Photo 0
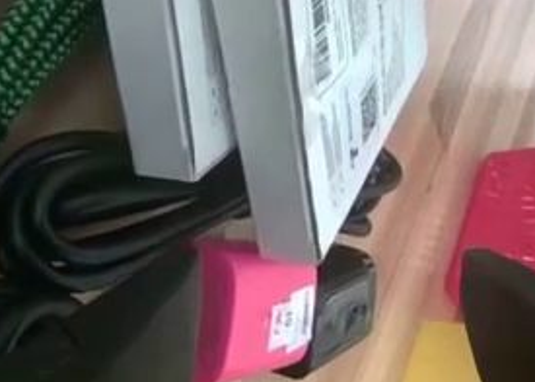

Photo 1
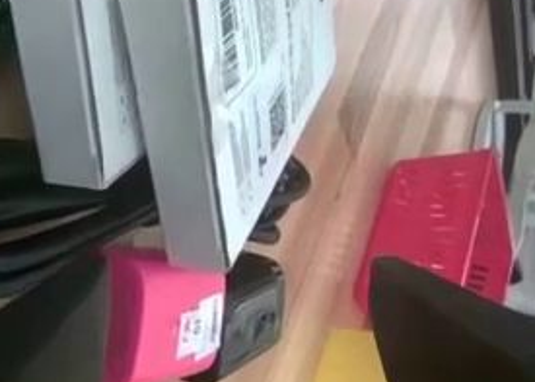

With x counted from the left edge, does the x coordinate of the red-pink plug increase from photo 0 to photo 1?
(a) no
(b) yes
(a) no
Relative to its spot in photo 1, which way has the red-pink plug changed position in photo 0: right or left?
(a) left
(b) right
(b) right
